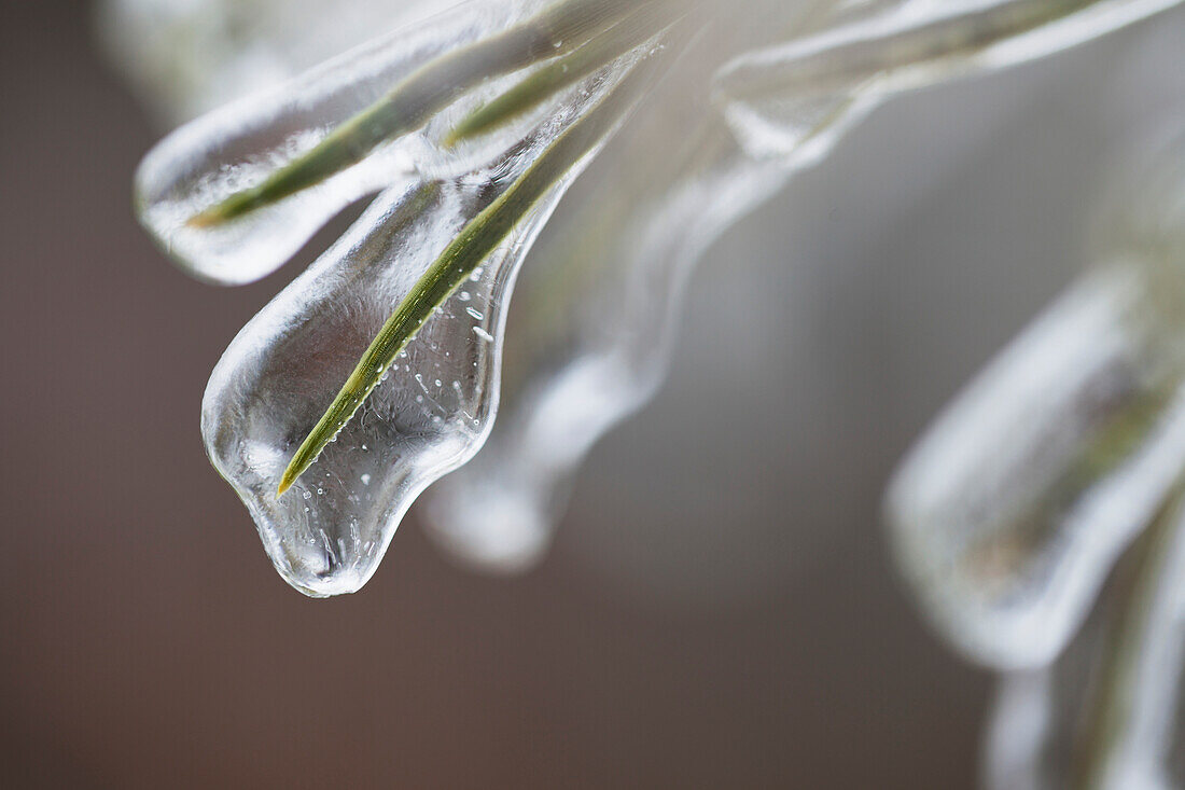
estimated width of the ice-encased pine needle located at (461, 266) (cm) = 0.1
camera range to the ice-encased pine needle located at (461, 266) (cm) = 5.5
